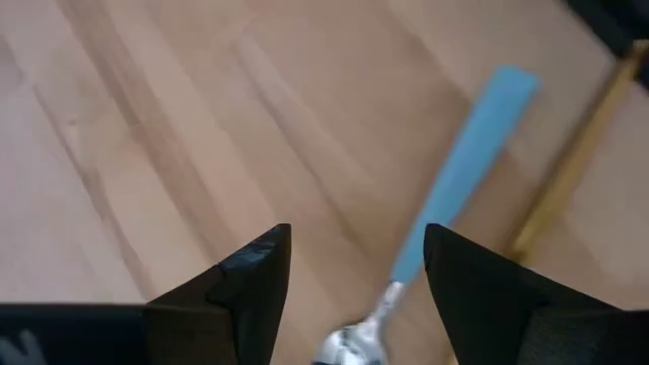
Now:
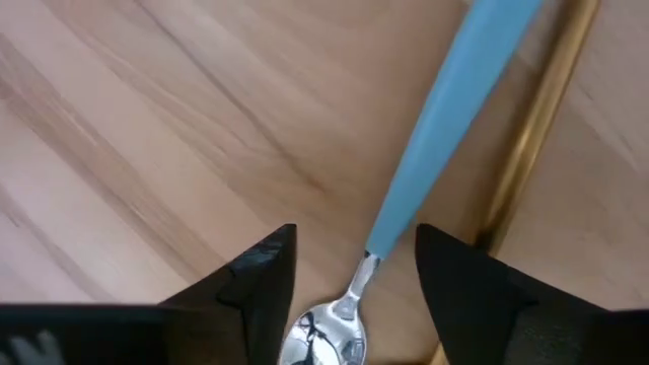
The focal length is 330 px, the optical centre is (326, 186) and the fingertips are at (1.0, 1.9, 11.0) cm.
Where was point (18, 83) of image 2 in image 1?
[144, 115]
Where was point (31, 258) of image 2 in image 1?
[110, 259]
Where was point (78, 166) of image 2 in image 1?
[170, 189]
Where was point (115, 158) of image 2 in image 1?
[200, 188]
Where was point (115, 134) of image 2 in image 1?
[206, 169]
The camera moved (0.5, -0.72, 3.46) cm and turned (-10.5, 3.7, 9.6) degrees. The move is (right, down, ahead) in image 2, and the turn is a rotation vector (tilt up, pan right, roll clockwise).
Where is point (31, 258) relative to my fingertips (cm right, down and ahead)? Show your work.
Same point in image 1: (110, 259)
Lens distortion: small
Corrected for the turn = (110, 259) rotated by (10.5, -3.7, -9.6) degrees = (97, 236)
Disparity in x = 97 − 31 = 66 px
Pixels from centre = 97 − 326 = -229 px
Depth = (focal length × move right − pixels from centre × move ahead) ÷ disparity = (330 × 0.5 − (-229) × 3.46) ÷ 66 = (165 − (-792.34)) ÷ 66 = 957.34 ÷ 66 = 14.5 cm
Right of the camera = (x − centre x) × depth ÷ focal length = (31 − 326) × 14.5 ÷ 330 = -13.0 cm
Down from the camera = (y − centre y) × depth ÷ focal length = (258 − 186) × 14.5 ÷ 330 = 3.2 cm
From the fingertips = (right, down, depth) − fingertips = (-13.0, 3.2, 14.5) − (1.0, 1.9, 11.0) = (-14.0, 1.3, 3.5) cm
Between the fingers? no
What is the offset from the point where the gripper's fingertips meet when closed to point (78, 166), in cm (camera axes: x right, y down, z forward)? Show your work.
Same point in image 1: (170, 189)
Lens distortion: small
Corrected for the turn = (170, 189) rotated by (10.5, -3.7, -9.6) degrees = (139, 156)
Disparity in x = 139 − 78 = 61 px
Pixels from centre = 139 − 326 = -187 px
Depth = (focal length × move right − pixels from centre × move ahead) ÷ disparity = (330 × 0.5 − (-187) × 3.46) ÷ 61 = (165 − (-647.02)) ÷ 61 = 812.02 ÷ 61 = 13.3 cm
Right of the camera = (x − centre x) × depth ÷ focal length = (78 − 326) × 13.3 ÷ 330 = -10.0 cm
Down from the camera = (y − centre y) × depth ÷ focal length = (166 − 186) × 13.3 ÷ 330 = -0.8 cm
From the fingertips = (right, down, depth) − fingertips = (-10.0, -0.8, 13.3) − (1.0, 1.9, 11.0) = (-11.0, -2.7, 2.3) cm
Between the fingers? no
